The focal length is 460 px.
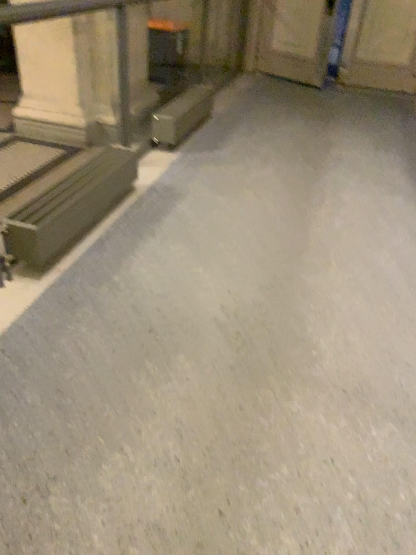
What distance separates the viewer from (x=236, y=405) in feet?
6.01

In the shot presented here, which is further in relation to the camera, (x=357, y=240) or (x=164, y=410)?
(x=357, y=240)

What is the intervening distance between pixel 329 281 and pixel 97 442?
5.17 ft

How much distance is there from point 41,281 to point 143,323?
1.95 feet

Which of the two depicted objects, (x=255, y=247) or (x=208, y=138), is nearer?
(x=255, y=247)

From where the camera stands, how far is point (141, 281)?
249cm

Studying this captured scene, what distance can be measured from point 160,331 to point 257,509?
92 centimetres

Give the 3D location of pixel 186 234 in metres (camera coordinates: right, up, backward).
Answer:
(-0.13, 0.24, -2.97)

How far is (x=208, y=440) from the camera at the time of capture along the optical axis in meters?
1.68

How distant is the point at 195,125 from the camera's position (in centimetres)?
447

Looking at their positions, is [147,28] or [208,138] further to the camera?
[208,138]

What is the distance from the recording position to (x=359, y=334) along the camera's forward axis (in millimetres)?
2264

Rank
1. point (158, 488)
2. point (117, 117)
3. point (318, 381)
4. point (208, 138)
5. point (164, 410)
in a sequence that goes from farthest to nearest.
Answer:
point (208, 138) > point (117, 117) > point (318, 381) > point (164, 410) > point (158, 488)

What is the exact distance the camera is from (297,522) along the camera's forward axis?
57.2 inches

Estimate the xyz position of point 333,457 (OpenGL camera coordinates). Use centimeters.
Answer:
(46, -67, -166)

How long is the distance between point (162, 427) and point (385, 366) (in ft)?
3.46

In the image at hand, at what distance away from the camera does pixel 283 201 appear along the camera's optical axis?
3520 millimetres

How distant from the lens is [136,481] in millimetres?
1529

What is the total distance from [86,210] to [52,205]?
555 mm

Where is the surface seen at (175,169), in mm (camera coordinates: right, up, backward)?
(-267, 862, -3865)

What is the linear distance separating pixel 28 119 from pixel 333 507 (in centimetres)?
389

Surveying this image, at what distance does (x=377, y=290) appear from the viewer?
8.52 feet

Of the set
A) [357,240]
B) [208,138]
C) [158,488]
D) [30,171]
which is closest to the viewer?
[158,488]
